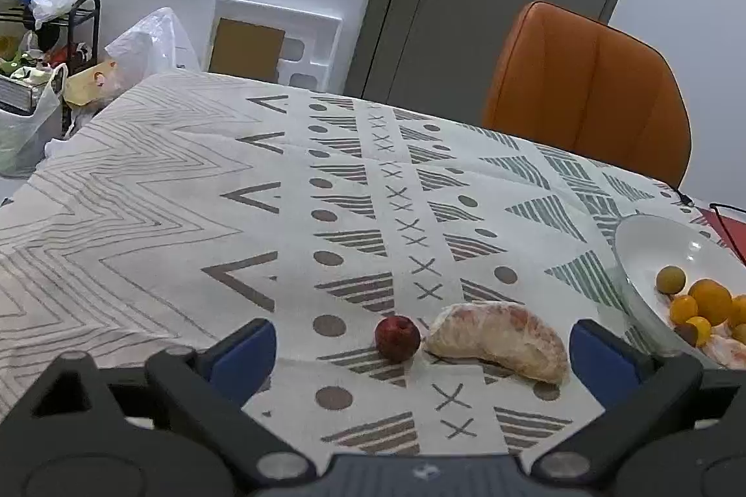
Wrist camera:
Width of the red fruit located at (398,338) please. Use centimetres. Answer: about 2.6 cm
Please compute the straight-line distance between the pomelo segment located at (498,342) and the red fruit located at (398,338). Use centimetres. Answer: about 6.4 cm
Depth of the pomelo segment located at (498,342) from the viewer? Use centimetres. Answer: about 27.4 cm
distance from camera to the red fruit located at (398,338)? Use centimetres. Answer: about 24.9 cm
